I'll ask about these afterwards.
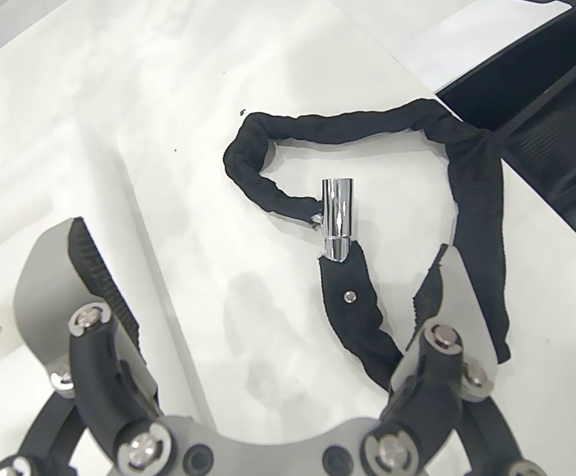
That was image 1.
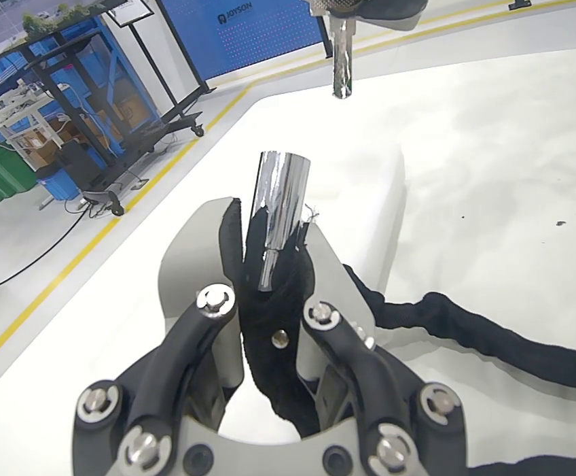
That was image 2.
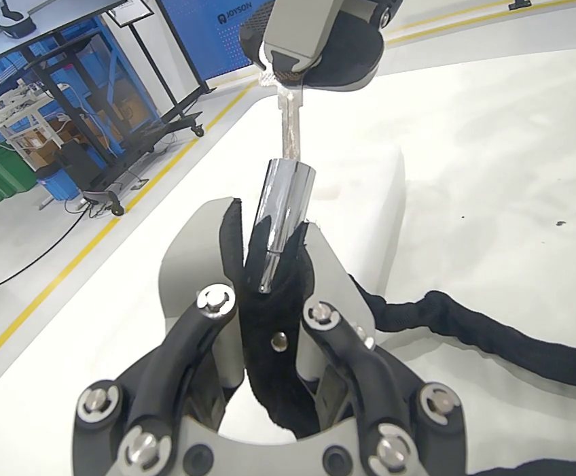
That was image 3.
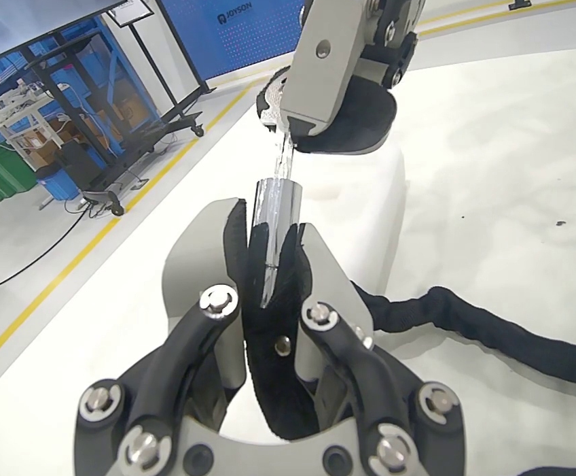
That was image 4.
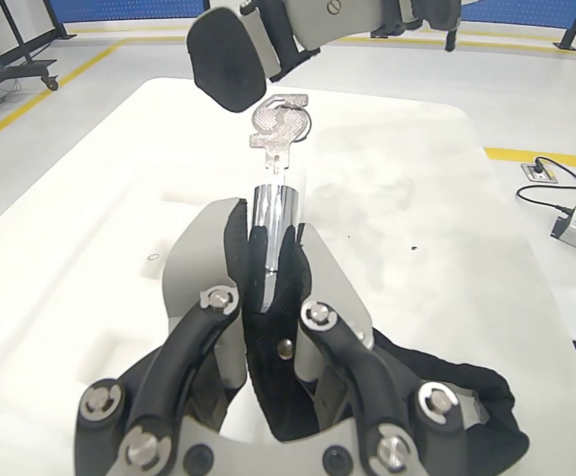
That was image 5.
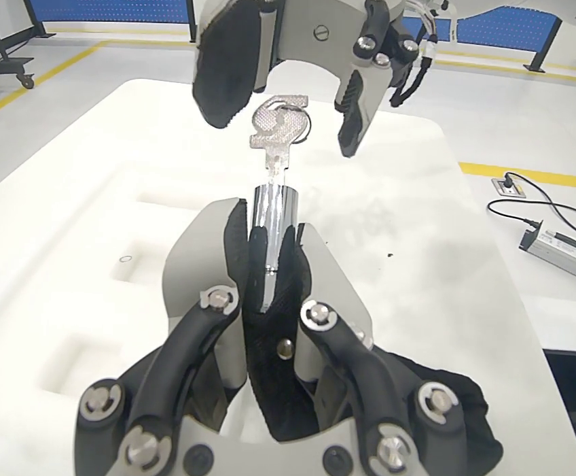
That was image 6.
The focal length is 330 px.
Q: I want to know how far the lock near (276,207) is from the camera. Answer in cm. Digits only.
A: 13.1
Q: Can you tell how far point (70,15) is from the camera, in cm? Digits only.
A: 274.0
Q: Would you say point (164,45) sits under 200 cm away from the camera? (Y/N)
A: N
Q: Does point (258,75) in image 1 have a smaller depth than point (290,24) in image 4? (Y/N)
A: Y
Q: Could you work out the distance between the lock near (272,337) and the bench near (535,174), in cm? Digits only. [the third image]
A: 31.2
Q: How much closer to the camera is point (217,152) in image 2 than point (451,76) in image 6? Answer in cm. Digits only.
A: 187.5
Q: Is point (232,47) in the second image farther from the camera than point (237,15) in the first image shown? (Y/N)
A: Y
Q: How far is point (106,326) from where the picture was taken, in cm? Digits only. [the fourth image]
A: 32.3
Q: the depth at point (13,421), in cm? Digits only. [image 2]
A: 26.8
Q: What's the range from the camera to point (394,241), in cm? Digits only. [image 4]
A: 28.8
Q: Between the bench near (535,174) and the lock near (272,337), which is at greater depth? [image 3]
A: bench
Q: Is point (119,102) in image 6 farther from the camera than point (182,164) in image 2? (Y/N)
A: N
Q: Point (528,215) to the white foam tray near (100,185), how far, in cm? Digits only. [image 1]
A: 29.7
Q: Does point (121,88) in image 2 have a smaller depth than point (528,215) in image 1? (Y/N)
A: N
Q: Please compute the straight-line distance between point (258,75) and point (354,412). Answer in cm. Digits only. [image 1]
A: 27.5
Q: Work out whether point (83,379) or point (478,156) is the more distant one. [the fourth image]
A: point (478,156)
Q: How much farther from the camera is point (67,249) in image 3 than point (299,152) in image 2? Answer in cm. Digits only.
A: 151.2
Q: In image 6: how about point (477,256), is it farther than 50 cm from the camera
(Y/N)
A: N
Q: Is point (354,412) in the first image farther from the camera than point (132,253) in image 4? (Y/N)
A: N
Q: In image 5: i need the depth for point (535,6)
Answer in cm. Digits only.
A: 235.4
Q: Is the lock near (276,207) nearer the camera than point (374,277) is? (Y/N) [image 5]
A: Y
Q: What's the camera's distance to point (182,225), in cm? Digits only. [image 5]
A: 31.3
